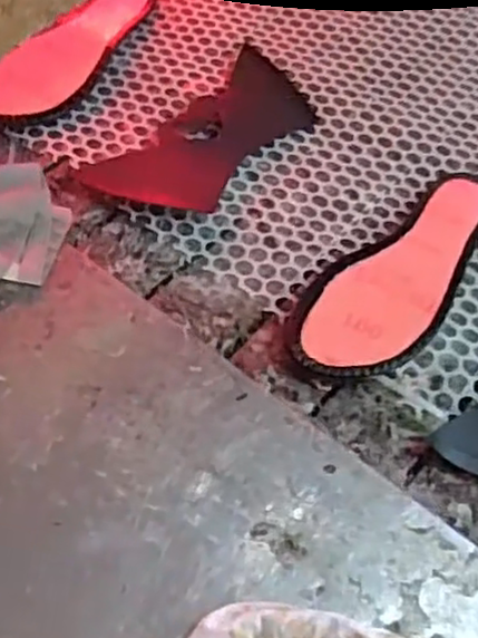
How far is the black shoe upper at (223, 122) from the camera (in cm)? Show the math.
Edges: (92, 189), (269, 59)
Physical size ≈ 17.0 cm
Size in pixels = sqrt((269 - 92)^2 + (189 - 59)^2) = 220 px
Focal length ≈ 800 px
Depth = focal length * physical size / size in pixels = 800 * 17.0 / 220 = 61.8 cm
